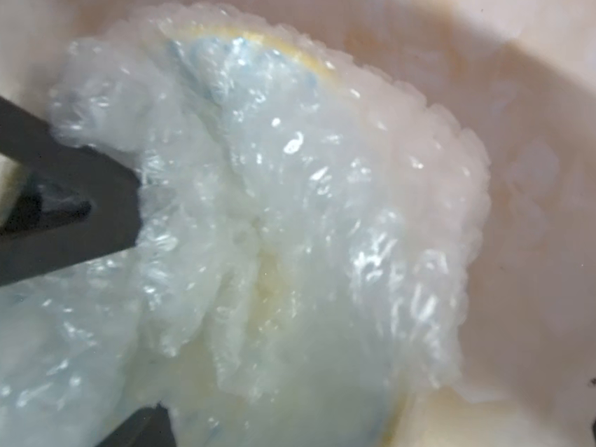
The depth of the point at (504, 283) is 0.140 meters.
Of the point at (578, 357) and the point at (417, 58), the lower depth value goes to the point at (578, 357).
The point at (550, 438) is at a depth of 0.132 meters.
The point at (217, 182) appears at a camera distance of 0.133 meters.
The distance between the lens and the point at (524, 365) is 0.136 meters.
The depth at the point at (78, 274) is 0.143 meters.
